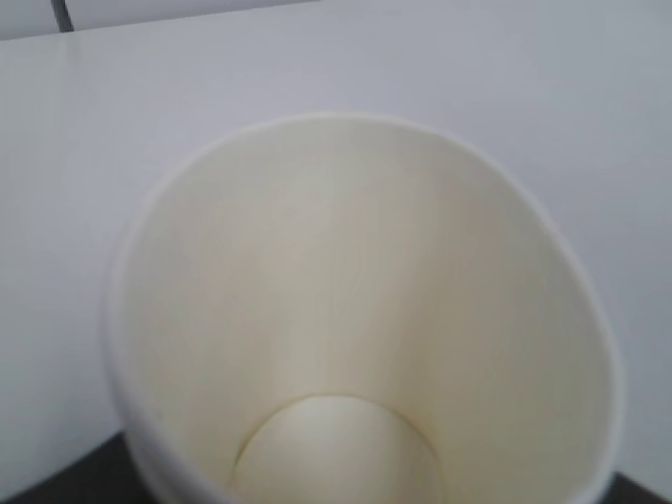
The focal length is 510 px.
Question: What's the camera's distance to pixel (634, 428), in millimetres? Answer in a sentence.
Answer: Pixel (634, 428) appears at a camera distance of 140 mm.

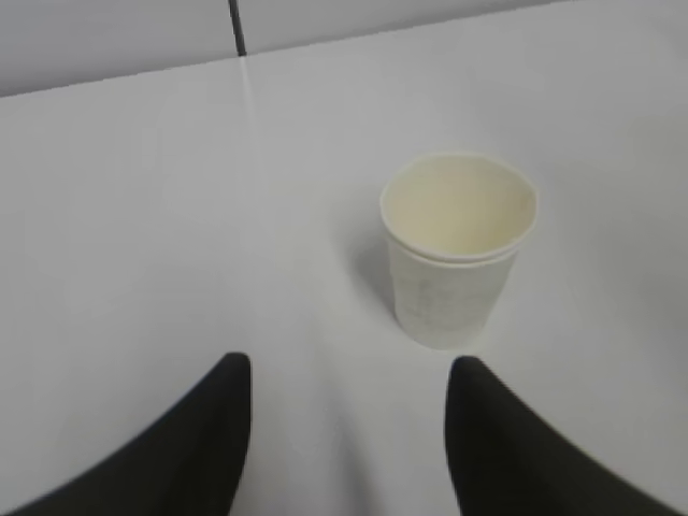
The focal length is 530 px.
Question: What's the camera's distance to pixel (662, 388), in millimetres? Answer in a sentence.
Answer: Pixel (662, 388) appears at a camera distance of 256 mm.

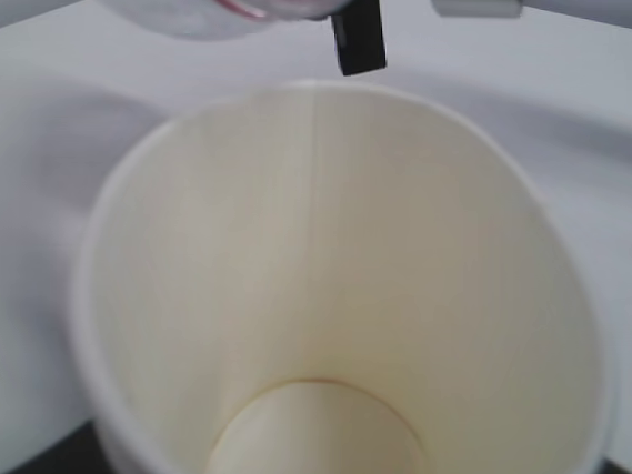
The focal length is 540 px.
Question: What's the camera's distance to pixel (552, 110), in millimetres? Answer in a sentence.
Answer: Pixel (552, 110) appears at a camera distance of 383 mm.

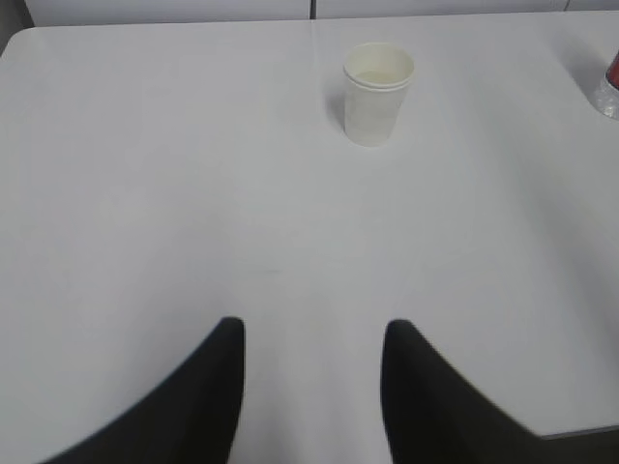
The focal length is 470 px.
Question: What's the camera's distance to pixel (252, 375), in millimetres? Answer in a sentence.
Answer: Pixel (252, 375) appears at a camera distance of 345 mm.

